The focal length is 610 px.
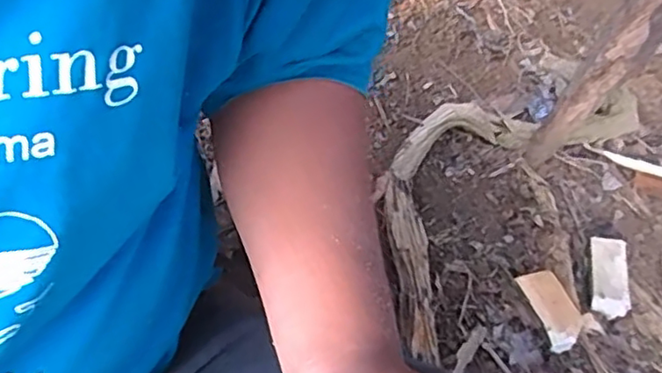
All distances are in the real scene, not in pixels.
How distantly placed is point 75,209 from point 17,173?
2.5 cm

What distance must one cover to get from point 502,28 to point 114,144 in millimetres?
908

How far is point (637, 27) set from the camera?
713 mm

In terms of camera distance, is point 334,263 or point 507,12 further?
point 507,12

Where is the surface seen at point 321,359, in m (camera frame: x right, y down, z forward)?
(-0.004, 0.066, 0.232)

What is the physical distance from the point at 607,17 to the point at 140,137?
4.055 feet

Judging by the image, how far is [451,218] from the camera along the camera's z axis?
0.783 meters

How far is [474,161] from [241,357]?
58.0 centimetres

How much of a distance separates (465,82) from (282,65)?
641 mm

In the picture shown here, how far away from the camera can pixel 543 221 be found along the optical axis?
0.797 m

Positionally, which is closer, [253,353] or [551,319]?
[253,353]

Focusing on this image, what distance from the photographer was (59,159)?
0.178 m

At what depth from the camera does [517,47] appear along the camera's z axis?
97.9 centimetres

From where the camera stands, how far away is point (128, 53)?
0.604 feet

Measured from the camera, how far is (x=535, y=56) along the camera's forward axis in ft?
3.188

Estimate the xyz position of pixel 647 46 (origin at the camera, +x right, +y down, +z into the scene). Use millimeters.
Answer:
(369, -165, 750)

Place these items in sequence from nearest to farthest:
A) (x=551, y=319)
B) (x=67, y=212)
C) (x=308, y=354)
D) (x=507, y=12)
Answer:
(x=67, y=212), (x=308, y=354), (x=551, y=319), (x=507, y=12)

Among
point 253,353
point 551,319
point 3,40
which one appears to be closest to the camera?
point 3,40

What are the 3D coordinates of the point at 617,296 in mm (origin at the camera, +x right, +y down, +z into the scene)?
(324, 125, 731)

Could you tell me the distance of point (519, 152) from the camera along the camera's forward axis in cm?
85.1

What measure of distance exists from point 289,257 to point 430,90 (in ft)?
2.153

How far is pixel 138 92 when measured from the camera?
19.2cm

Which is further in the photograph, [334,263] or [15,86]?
[334,263]
